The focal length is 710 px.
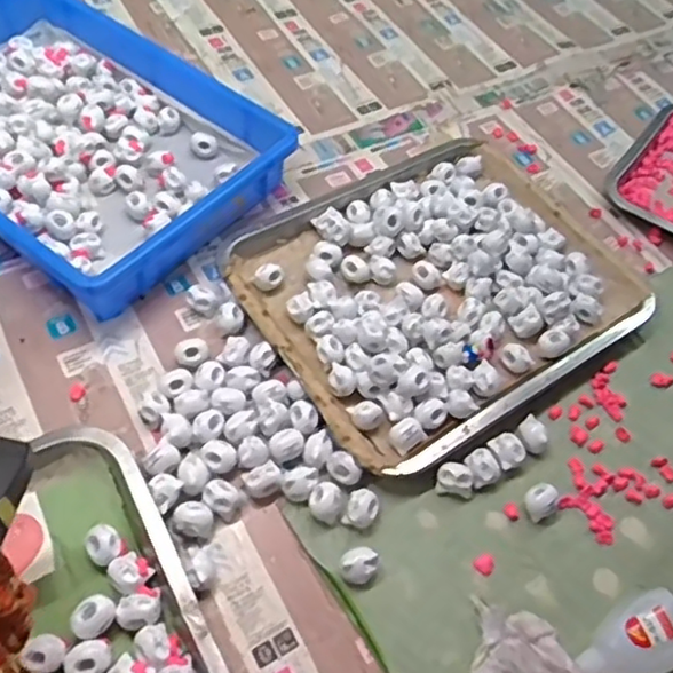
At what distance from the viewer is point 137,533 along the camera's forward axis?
0.470 metres

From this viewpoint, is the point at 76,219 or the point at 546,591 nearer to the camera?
the point at 546,591

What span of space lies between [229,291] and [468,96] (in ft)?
1.200

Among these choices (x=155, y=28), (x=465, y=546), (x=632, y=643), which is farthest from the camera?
(x=155, y=28)

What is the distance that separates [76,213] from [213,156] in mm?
143

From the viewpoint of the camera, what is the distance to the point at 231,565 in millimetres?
475

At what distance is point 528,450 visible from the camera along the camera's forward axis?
1.731 ft

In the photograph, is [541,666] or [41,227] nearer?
[541,666]

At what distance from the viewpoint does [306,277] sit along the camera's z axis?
601 millimetres

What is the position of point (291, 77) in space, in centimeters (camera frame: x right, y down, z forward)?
(-4.9, -28.2, 77.1)

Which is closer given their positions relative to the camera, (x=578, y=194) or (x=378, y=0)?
(x=578, y=194)

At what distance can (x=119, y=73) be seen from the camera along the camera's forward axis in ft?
2.360

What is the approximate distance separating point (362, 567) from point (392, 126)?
0.460m

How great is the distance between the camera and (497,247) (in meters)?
0.611

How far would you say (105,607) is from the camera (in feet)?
1.429

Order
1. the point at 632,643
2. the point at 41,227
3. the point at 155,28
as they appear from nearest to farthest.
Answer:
the point at 632,643
the point at 41,227
the point at 155,28

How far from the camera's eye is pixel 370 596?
1.528 feet

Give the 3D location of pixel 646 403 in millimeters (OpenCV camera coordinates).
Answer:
(250, 54, 562)

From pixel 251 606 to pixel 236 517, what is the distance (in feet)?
0.199

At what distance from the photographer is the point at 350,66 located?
0.778 metres

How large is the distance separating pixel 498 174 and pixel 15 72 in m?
0.473

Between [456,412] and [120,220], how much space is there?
334 mm

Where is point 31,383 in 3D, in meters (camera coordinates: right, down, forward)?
(-0.227, 0.035, 0.540)
